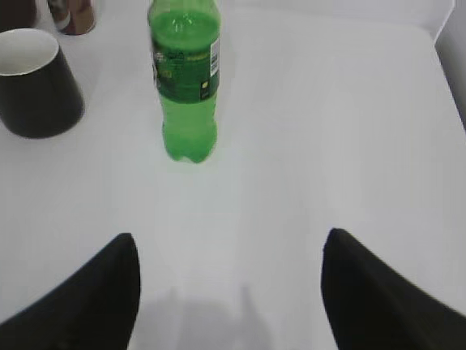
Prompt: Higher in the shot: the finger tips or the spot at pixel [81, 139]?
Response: In the shot, the spot at pixel [81, 139] appears higher than the finger tips.

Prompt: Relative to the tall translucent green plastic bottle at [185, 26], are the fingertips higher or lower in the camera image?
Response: In the camera image, the fingertips appear lower than the tall translucent green plastic bottle at [185, 26].

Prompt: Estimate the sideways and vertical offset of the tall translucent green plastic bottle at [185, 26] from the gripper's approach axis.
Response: Move 3.4 centimetres left and 5.2 centimetres up.

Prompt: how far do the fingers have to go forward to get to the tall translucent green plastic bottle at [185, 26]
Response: Something like 24.9 centimetres.

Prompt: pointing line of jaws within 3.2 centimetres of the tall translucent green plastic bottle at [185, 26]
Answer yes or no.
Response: No.

